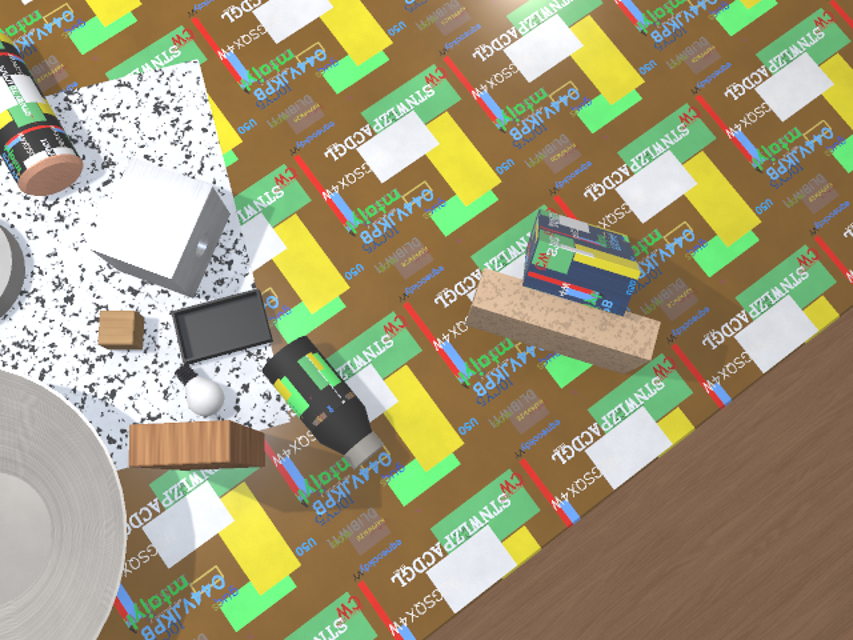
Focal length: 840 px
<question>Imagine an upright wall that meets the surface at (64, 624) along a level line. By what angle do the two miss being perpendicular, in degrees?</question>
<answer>40°</answer>
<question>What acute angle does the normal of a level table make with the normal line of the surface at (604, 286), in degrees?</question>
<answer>32°</answer>
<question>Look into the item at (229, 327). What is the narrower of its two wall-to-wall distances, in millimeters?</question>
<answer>39 mm</answer>
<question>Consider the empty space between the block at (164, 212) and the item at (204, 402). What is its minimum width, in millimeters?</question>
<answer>56 mm</answer>
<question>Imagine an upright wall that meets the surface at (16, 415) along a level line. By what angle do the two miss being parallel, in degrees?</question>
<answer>50°</answer>
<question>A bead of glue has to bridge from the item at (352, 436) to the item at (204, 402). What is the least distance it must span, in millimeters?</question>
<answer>35 mm</answer>
